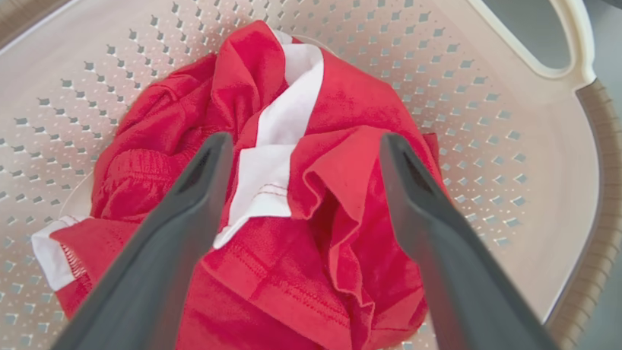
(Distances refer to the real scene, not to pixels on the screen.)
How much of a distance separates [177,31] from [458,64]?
145 mm

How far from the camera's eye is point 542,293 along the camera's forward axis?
151 mm

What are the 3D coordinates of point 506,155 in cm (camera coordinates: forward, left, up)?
(19.2, -9.9, 1.0)

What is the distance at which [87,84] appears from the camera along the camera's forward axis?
15.6 cm

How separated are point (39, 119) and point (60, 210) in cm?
6.5

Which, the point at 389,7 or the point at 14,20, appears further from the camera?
the point at 389,7

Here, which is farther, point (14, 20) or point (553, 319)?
point (553, 319)

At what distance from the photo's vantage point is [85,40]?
0.136 m

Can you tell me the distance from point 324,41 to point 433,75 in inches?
2.82

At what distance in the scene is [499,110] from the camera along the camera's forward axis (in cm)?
19.0

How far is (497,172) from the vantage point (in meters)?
0.197

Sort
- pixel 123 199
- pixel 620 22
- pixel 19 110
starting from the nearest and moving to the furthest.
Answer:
pixel 19 110 → pixel 123 199 → pixel 620 22

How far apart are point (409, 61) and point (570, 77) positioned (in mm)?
78

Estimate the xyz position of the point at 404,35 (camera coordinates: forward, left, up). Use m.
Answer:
(0.200, -0.052, 0.077)

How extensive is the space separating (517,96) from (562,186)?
46mm

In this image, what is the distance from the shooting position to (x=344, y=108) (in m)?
0.178

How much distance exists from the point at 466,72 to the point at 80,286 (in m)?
0.204

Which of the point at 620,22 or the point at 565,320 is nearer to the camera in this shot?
the point at 565,320

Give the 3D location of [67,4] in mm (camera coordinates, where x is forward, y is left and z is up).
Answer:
(116, 84, 58)

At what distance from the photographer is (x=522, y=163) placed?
185 millimetres

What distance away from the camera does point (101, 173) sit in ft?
0.584

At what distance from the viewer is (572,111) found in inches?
6.39

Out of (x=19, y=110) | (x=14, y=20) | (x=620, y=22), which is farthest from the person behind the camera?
(x=620, y=22)
